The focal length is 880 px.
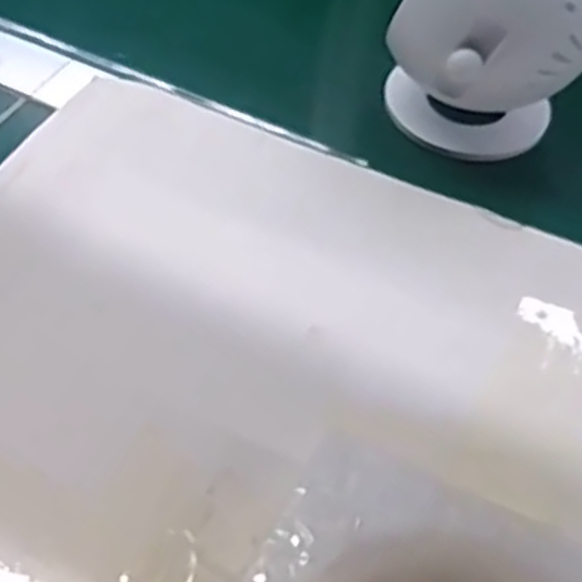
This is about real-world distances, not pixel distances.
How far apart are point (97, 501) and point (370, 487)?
108mm

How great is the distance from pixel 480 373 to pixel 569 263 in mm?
82

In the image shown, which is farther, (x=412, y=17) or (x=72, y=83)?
(x=72, y=83)

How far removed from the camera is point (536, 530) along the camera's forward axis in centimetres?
30.7

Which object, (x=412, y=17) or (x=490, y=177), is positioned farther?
(x=490, y=177)

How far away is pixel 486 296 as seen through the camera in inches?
16.25

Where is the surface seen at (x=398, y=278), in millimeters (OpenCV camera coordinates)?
(51, -6, 417)

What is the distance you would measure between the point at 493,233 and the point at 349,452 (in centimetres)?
16.4

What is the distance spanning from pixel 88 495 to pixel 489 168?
280mm

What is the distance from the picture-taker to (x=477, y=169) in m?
0.488

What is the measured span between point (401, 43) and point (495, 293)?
13.3 centimetres

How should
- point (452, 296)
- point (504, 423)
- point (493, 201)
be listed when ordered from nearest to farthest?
point (504, 423) < point (452, 296) < point (493, 201)

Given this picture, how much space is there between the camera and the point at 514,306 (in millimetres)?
410

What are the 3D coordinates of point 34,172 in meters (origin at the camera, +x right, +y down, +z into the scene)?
(-0.129, -0.059, 0.448)

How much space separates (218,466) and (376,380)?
0.079 metres

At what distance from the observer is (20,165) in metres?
0.452

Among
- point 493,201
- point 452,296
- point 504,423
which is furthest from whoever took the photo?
point 493,201

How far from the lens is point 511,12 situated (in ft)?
1.333

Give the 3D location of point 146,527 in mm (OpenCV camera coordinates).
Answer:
(-55, 90, 335)

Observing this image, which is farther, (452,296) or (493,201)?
(493,201)

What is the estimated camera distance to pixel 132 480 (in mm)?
347

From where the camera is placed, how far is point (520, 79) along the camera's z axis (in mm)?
425

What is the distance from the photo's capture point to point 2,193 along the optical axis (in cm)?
44.0
